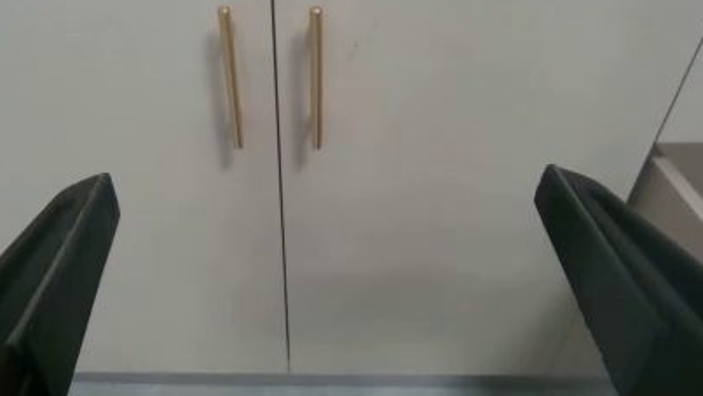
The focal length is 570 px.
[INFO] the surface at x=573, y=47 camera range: 55.6 centimeters.
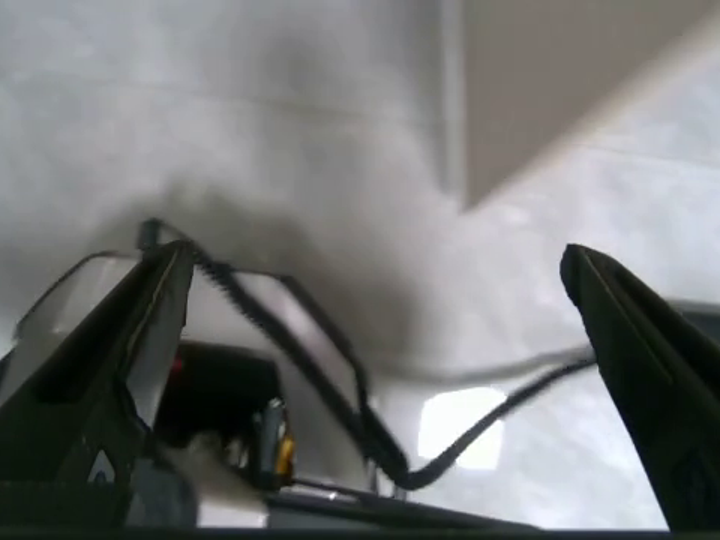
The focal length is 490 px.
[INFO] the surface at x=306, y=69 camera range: 82.3 centimeters.
